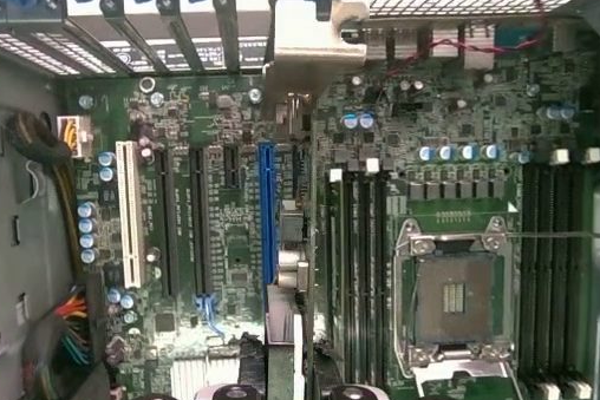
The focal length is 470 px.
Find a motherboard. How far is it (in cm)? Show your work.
Pixel: (426, 192)
Edges: (81, 229), (588, 249)
Span in the image = sqrt((588 - 81)**2 + (249 - 229)**2) = 507 px
Real span ~ 31.6 cm
Depth = focal length * real span / span in the image = 470 * 31.6 / 507 = 29.3 cm
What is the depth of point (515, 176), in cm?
28.9
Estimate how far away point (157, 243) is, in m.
0.28
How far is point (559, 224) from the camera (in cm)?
29.0
